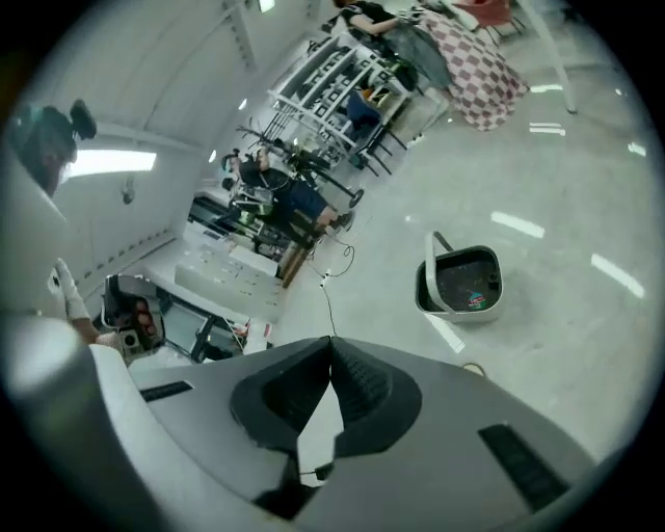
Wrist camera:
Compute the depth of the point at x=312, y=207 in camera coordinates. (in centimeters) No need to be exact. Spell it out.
One hundred thirty centimetres.
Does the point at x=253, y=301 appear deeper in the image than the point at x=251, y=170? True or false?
True.
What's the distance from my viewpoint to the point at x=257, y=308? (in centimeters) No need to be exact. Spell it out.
One hundred eighty-seven centimetres.
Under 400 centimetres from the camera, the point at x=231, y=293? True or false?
True.
